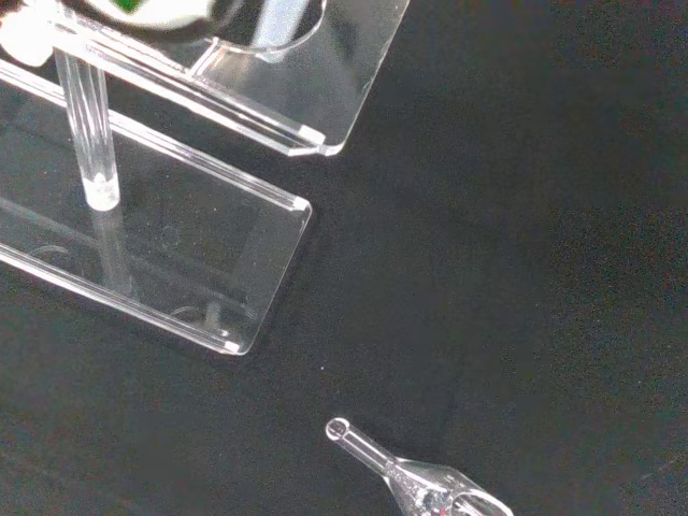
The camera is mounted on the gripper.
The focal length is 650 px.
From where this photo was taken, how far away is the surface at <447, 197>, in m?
0.395 metres, roughly.
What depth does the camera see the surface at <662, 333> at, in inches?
Close to 15.6 inches.
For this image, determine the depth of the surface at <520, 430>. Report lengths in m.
Roughly 0.351 metres.
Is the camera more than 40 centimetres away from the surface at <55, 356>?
no
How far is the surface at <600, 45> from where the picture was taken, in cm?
Looks like 47.6 centimetres.
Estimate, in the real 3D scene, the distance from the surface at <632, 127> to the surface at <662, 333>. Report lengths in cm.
Approximately 14.7 centimetres.
